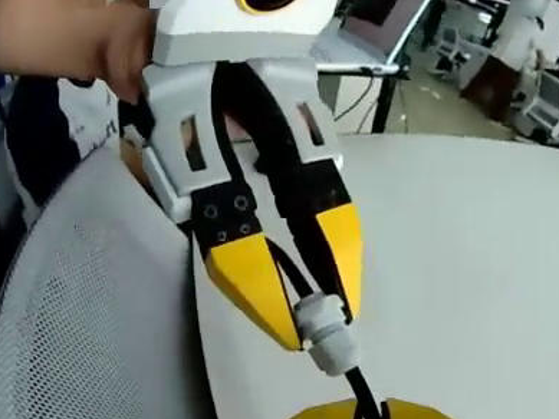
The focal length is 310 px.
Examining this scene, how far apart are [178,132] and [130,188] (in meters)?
0.217

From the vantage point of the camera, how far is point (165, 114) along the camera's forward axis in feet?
0.376

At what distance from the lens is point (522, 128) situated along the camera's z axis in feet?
7.775

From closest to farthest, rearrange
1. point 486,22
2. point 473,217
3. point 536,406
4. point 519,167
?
point 536,406
point 473,217
point 519,167
point 486,22

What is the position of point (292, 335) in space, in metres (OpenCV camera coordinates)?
(0.003, 0.045, 0.105)

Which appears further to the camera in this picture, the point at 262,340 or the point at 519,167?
the point at 519,167

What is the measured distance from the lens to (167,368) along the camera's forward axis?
24.3 centimetres

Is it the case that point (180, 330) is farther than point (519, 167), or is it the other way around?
point (519, 167)

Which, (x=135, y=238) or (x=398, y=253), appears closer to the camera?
(x=135, y=238)

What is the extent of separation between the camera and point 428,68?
3766mm

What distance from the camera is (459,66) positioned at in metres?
3.274

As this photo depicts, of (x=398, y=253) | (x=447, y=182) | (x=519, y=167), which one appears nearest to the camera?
(x=398, y=253)

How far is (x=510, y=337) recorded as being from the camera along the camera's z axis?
0.805 ft

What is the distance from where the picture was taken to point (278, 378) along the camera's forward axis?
9.48 inches

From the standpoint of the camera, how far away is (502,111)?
256.0 centimetres

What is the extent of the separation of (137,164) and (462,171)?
77.6 cm

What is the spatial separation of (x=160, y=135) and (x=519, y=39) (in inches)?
144.25

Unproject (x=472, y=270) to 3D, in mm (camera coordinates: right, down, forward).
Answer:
(240, 74, 323)

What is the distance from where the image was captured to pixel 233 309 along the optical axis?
29.7cm

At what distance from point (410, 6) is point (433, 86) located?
3.533 metres

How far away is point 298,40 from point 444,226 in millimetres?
356

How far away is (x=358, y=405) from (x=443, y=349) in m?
0.220

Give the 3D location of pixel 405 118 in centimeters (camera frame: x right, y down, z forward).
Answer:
(103.8, -81.9, 239.2)
